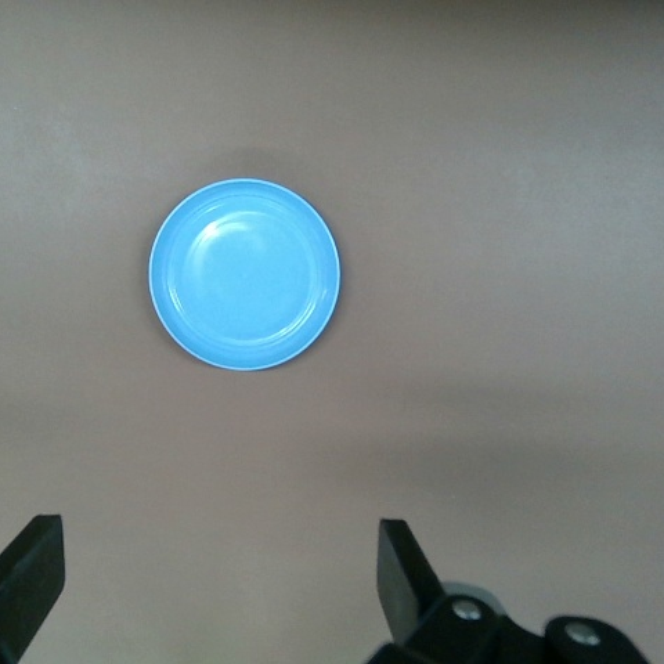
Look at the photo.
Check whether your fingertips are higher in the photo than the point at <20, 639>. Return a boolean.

true

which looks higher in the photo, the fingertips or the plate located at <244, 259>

the plate located at <244, 259>

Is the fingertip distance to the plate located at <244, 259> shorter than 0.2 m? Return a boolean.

false

